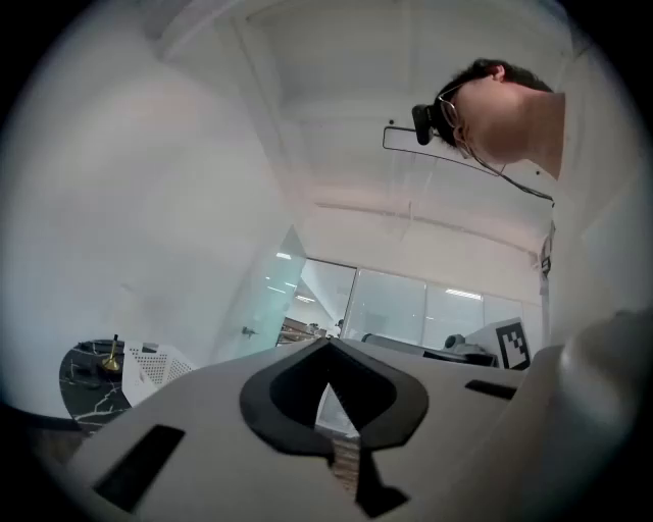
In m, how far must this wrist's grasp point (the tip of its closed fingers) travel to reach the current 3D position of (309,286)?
2.414

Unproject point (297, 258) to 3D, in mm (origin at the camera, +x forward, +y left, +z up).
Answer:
(2245, 414, 66)

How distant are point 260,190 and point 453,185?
246.5 cm

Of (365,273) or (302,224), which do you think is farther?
(302,224)

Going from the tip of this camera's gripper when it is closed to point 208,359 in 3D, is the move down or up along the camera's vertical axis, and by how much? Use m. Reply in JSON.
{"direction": "down", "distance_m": 0.802}

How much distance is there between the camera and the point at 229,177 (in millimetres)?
984

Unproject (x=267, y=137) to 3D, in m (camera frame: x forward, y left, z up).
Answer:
(1.370, 0.641, 1.405)

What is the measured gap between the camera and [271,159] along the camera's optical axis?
154.9cm

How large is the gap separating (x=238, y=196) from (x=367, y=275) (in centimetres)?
190.9

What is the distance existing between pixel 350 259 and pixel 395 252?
710mm

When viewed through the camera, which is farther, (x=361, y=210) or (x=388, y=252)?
(x=361, y=210)

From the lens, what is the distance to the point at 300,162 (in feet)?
6.793

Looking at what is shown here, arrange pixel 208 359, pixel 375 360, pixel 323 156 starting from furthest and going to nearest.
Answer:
pixel 323 156 → pixel 208 359 → pixel 375 360

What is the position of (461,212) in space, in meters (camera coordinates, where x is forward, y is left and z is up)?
(1.929, -2.187, 0.812)

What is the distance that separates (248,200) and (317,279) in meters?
1.607

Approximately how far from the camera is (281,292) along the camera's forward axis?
2.017 m

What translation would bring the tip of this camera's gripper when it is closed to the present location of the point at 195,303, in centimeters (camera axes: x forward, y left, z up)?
(81.2, 97.2, -24.7)

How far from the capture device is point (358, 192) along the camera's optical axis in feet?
8.023

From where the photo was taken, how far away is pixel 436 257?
2.074 metres

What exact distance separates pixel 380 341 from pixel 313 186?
289.9cm

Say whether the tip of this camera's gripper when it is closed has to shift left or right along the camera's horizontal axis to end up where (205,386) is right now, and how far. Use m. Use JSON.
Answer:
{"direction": "left", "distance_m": 0.057}

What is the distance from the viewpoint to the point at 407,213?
7.796ft

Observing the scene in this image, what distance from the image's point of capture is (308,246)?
2558 millimetres

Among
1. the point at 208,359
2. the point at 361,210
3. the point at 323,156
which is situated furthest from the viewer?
the point at 361,210

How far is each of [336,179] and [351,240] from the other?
1.045m

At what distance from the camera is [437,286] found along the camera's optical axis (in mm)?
1941

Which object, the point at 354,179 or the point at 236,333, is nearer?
the point at 236,333
